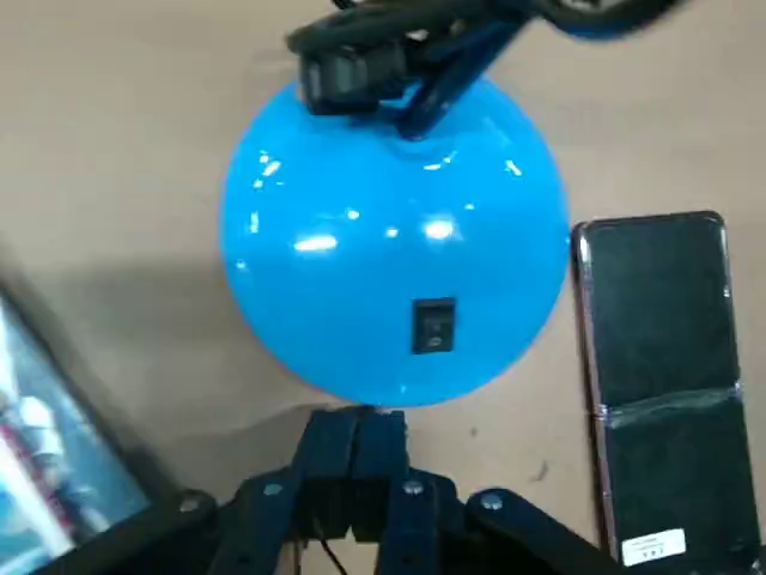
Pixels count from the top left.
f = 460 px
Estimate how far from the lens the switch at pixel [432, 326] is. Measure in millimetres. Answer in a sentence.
Along the camera's viewing axis, the switch at pixel [432, 326] is 157 mm out.
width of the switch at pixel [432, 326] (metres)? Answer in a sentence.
The estimated width of the switch at pixel [432, 326] is 0.014 m.
